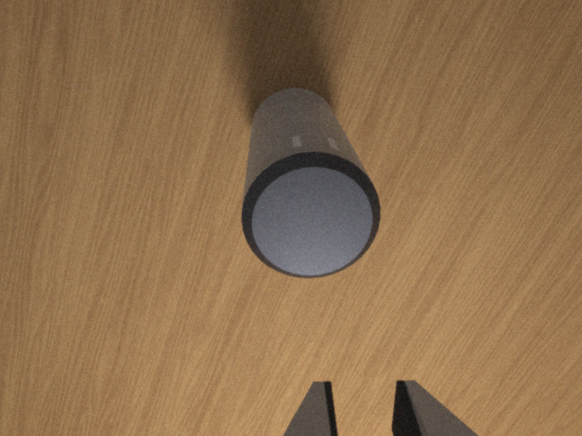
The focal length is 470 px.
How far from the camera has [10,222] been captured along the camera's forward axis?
31.4 cm

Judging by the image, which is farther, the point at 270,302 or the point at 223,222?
the point at 270,302

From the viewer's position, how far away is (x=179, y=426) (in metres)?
0.404

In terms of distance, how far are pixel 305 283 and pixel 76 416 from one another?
9.01 inches

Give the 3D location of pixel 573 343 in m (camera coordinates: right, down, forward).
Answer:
(0.230, 0.103, 0.383)

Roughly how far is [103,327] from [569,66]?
36.4 centimetres

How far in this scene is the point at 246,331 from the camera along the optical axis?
36.3 cm

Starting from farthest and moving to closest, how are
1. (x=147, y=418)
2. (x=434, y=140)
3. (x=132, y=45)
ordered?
1. (x=147, y=418)
2. (x=434, y=140)
3. (x=132, y=45)

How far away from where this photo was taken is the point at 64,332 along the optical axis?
355mm

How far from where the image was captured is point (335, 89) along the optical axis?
28.6 centimetres

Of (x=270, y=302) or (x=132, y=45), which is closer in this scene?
(x=132, y=45)

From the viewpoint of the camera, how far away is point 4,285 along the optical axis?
335 millimetres

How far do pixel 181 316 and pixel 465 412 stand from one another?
26.2cm

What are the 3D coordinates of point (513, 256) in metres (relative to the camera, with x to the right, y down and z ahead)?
(0.163, 0.028, 0.344)

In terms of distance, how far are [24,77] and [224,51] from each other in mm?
118

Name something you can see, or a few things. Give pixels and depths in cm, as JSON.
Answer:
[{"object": "can", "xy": [306, 189], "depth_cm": 16.8}]

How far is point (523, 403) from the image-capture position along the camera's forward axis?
0.411 metres

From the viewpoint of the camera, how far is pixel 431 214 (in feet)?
1.069
